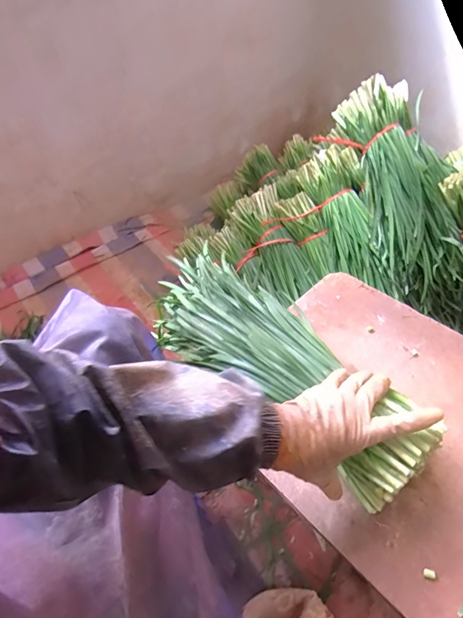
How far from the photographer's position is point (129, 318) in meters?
0.471

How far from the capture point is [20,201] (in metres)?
1.235

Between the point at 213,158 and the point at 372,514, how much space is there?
4.885 ft

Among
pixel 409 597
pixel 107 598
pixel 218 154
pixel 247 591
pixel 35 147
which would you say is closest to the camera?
pixel 107 598

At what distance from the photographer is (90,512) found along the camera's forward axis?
357mm

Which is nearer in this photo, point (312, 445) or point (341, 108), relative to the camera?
point (312, 445)

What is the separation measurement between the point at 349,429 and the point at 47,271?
47.24 inches

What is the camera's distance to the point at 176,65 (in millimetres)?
1423

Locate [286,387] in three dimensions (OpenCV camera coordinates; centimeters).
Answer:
(7.0, 10.0, 47.7)

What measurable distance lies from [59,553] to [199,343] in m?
0.305

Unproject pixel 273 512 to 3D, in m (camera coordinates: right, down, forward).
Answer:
(0.081, 0.389, 0.710)

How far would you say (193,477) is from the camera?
0.301 meters

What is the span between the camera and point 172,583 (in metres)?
0.382

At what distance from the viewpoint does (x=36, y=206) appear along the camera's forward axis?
1274 millimetres

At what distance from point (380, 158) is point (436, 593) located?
80.4cm

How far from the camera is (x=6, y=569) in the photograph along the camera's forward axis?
1.040 ft

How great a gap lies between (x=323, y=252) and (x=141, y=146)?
0.845m

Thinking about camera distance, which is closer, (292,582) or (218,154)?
(292,582)

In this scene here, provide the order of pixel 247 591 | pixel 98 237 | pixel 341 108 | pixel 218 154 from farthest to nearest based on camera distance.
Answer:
pixel 218 154
pixel 98 237
pixel 341 108
pixel 247 591

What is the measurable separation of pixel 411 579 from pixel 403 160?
79.3cm

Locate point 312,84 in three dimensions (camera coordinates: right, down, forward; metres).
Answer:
(0.327, -0.905, 1.536)

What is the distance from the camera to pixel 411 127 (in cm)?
92.2

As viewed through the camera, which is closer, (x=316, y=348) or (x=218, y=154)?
(x=316, y=348)
